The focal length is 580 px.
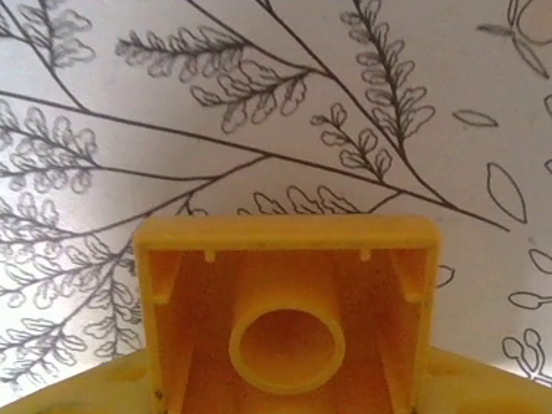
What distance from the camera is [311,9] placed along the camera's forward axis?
0.074m

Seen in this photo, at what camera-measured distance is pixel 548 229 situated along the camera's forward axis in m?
0.088

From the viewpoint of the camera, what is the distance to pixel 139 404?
0.073 metres

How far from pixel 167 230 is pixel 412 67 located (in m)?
0.040

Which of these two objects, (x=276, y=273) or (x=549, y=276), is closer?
(x=276, y=273)

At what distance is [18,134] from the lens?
8.2 cm

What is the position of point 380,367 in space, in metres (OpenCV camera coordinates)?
(0.015, 0.023, 0.084)

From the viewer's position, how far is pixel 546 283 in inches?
3.63

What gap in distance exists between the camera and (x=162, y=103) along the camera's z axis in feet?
0.263

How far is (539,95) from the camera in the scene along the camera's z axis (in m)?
0.079

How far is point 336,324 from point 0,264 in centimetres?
5.6

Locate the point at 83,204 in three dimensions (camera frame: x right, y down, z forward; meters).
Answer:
(-0.029, -0.001, 0.087)

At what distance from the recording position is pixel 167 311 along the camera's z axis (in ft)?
0.236

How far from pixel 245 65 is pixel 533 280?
0.185 ft

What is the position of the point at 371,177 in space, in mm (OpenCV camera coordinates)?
(14, -4, 85)

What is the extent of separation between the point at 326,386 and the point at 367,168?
31 mm

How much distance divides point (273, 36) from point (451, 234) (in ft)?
0.133

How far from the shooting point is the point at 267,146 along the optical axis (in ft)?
0.271

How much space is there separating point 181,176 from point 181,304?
1.9 centimetres
